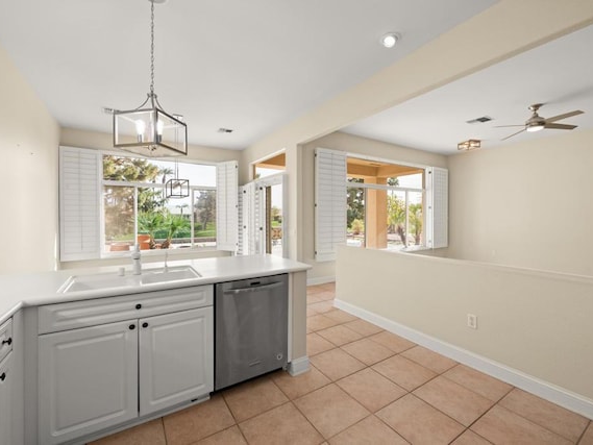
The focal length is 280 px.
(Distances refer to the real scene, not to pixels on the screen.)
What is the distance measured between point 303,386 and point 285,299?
2.19 feet

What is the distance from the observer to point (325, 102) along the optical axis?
371 centimetres

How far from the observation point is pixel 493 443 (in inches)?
63.3

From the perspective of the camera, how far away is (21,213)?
2.68m

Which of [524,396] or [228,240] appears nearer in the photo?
[524,396]

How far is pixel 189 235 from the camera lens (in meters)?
5.72

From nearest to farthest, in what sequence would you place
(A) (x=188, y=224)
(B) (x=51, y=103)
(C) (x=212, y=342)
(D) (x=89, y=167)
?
(C) (x=212, y=342) → (B) (x=51, y=103) → (D) (x=89, y=167) → (A) (x=188, y=224)

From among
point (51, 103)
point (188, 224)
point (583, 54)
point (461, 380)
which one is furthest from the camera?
point (188, 224)

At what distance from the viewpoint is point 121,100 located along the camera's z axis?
136 inches

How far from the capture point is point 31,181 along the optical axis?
9.86 ft

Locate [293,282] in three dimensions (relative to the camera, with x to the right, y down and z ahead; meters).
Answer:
(-0.03, 0.49, 2.23)

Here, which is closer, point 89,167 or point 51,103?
point 51,103

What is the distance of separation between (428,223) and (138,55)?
6.44 m

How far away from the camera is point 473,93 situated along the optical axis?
11.4 feet

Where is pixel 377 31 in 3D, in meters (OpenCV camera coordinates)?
(0.67, -1.58, 2.30)

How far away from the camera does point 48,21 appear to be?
2070 mm

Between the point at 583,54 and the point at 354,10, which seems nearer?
the point at 354,10

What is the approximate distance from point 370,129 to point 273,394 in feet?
14.5

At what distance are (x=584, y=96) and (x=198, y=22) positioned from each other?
15.1 feet

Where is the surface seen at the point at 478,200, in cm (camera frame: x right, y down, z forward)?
(423, -51, 651)

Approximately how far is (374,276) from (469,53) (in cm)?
230

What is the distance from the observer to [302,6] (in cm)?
201

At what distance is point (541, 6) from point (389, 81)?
120 cm
